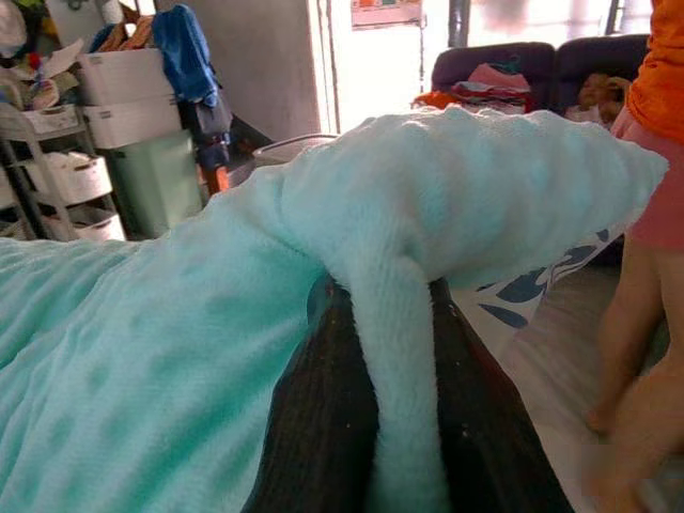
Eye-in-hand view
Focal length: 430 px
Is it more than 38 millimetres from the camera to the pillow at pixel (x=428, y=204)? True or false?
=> True
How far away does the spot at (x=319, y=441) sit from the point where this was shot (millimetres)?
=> 54
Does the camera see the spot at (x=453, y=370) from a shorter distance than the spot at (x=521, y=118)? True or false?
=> True
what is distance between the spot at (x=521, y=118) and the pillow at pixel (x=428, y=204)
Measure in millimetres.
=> 61
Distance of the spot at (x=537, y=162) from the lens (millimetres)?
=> 115
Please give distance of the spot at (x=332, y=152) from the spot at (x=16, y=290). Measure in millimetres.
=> 141
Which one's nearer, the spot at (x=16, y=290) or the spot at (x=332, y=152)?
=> spot at (x=332, y=152)
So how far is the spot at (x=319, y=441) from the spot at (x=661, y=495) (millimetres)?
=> 1134
